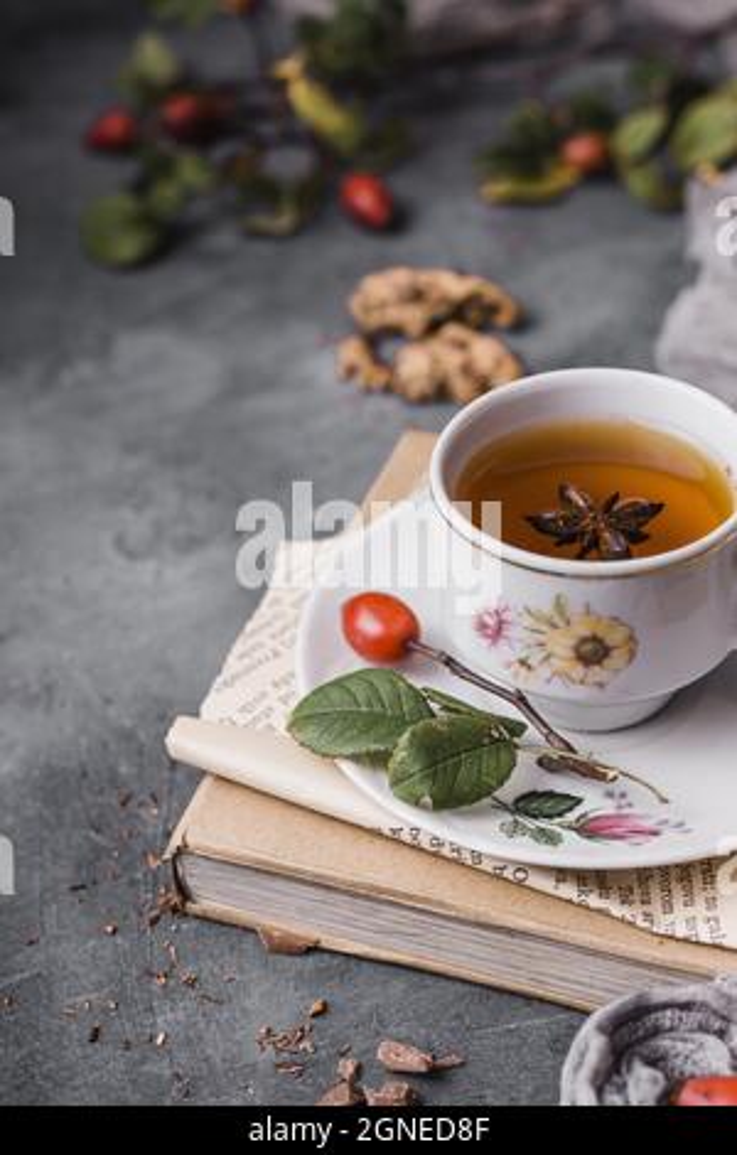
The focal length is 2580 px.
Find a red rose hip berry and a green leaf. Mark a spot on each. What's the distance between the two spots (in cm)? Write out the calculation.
Red rose hip berry: pixel (379, 627), depth ≈ 64.0 cm
Green leaf: pixel (357, 713), depth ≈ 62.0 cm
Difference in the image plane ≈ 2.1 cm
Depth difference = 64.0 − 62.0 = 2.0 cm
Distance = √(difference in the image plane² + depth difference²) = √(2.1² + 2.0²) = 2.9 cm
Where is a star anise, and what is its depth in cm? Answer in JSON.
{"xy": [598, 522], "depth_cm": 61.8}
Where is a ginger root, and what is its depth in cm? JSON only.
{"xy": [431, 335], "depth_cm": 89.5}
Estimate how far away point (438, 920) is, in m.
0.619
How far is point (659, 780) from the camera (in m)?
0.615
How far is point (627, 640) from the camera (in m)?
0.604
